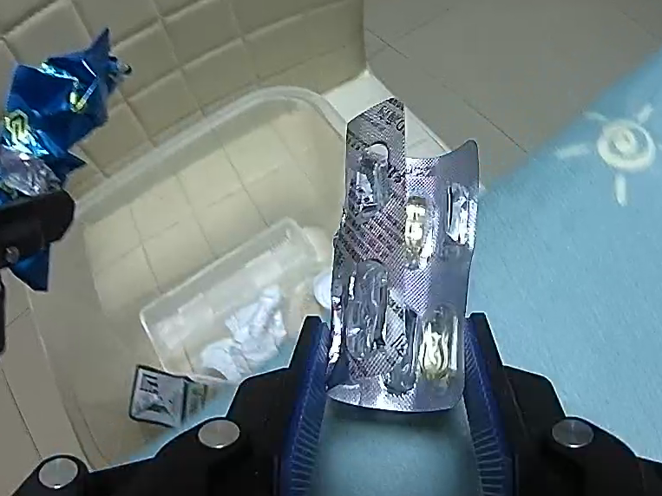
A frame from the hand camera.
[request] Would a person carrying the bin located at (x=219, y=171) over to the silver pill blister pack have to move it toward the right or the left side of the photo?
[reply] right
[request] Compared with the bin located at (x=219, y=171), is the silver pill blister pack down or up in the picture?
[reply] down
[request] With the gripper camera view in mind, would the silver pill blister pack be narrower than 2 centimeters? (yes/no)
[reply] no
